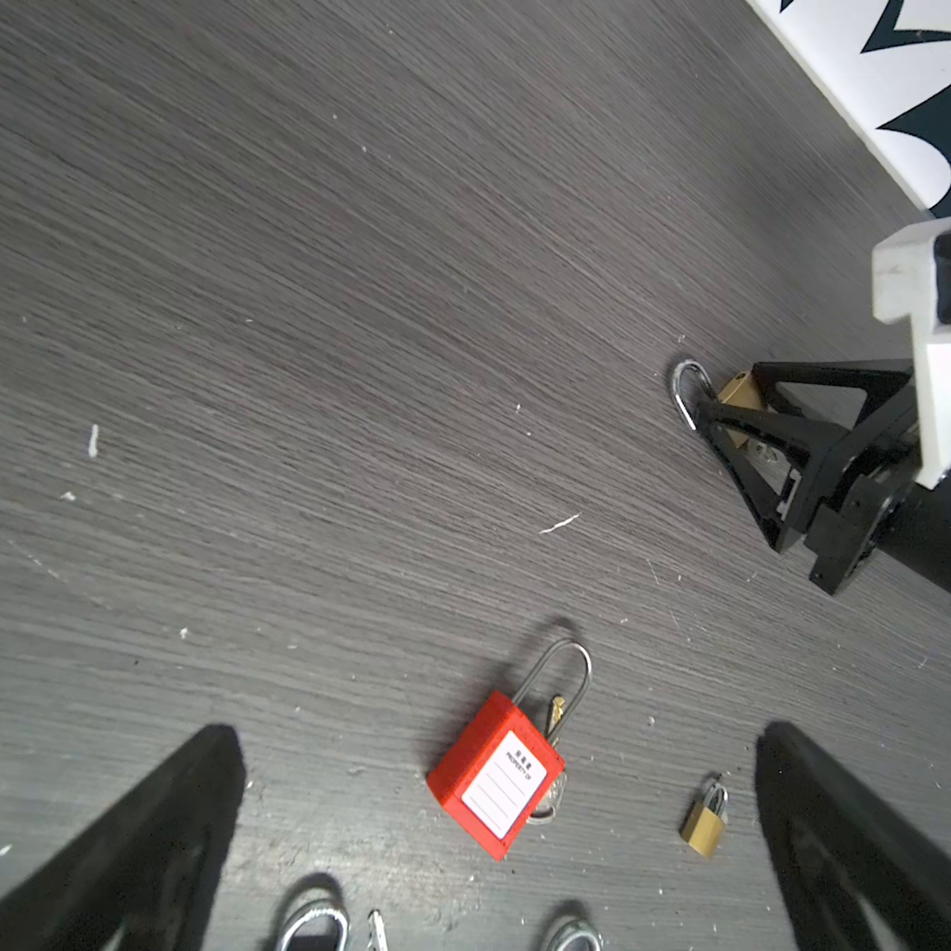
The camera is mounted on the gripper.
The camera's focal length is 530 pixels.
If a vertical line swept across the image from right to left, which would it hit last: the small brass padlock at pixel (x=702, y=830) or the red padlock at pixel (x=501, y=767)?
a: the red padlock
b: the small brass padlock
a
If the wrist rolled 180 degrees so the camera is upside down, would the red padlock at pixel (x=501, y=767) show up to the left or right of the small brass padlock at pixel (x=702, y=830)?
a: left
b: right
b
